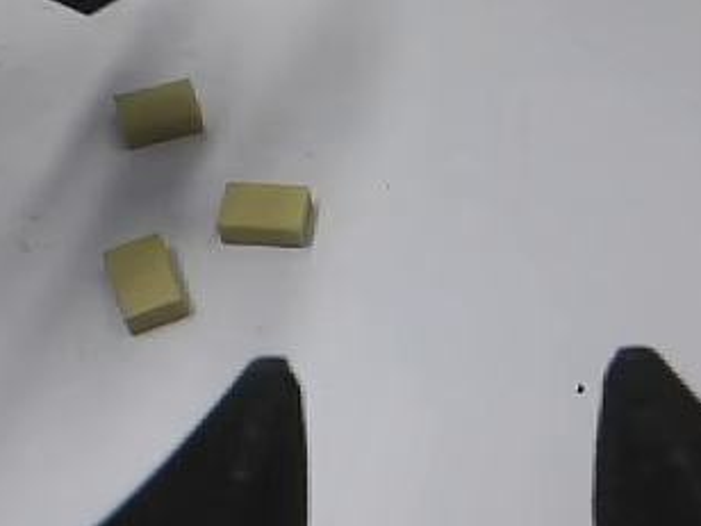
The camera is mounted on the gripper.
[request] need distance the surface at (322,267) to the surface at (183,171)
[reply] Straight line: 72mm.
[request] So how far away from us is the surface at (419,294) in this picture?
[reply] About 389mm from the camera.
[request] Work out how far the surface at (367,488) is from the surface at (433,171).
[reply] The distance is about 127mm.
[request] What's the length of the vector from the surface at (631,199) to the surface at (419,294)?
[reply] 87mm or so.
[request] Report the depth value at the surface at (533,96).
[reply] 437mm from the camera.
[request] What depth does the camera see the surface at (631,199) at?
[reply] 402mm, roughly.
